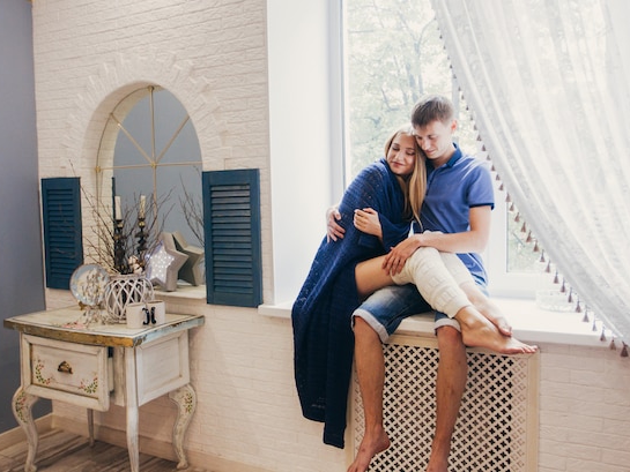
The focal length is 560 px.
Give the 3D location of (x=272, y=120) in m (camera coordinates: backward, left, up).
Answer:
(-2.44, 0.19, 0.50)

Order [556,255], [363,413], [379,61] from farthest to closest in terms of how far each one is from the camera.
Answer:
[379,61] > [363,413] > [556,255]

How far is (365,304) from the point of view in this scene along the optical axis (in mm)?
2084

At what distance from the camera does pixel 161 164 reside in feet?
9.52

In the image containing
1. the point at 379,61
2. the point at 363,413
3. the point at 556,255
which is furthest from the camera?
the point at 379,61

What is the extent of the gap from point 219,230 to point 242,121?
50 centimetres

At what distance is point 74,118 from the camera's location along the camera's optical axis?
9.82ft

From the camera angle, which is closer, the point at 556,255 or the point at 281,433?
the point at 556,255

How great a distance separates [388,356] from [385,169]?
74cm

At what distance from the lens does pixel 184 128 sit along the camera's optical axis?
2.84m

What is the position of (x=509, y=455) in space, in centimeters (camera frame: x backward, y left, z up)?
(-199, -70, -79)

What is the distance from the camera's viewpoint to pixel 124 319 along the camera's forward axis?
2.55 metres

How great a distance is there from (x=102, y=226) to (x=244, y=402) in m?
1.25

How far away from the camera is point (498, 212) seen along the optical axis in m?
2.50

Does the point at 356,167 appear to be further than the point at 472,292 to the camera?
Yes

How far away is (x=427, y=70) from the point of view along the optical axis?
264cm

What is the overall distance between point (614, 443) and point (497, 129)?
1118mm

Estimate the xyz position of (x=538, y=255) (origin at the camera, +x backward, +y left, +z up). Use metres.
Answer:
(-2.48, -1.00, -0.09)

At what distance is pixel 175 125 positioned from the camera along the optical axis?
9.38ft

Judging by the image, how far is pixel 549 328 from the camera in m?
1.92

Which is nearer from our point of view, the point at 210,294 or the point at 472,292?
the point at 472,292

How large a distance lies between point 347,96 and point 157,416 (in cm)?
189

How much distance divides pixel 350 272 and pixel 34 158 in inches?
79.7
